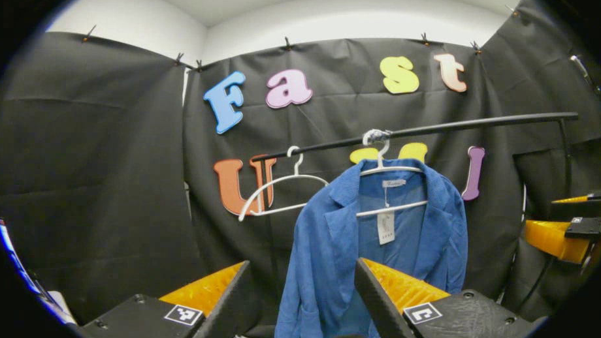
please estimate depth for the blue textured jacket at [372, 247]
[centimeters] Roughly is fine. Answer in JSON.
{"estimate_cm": 42}
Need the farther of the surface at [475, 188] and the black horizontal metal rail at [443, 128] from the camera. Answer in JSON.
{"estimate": "surface at [475, 188]"}
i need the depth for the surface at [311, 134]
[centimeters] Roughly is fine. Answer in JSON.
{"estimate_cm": 88}
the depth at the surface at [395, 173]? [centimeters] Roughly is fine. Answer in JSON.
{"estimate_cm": 41}
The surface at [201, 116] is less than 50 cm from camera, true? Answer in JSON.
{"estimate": false}
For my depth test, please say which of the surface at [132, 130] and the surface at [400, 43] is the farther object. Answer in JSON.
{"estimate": "surface at [400, 43]"}
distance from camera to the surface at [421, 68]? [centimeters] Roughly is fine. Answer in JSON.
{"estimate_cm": 77}
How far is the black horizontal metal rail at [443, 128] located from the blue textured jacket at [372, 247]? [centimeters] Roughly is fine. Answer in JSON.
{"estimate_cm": 32}
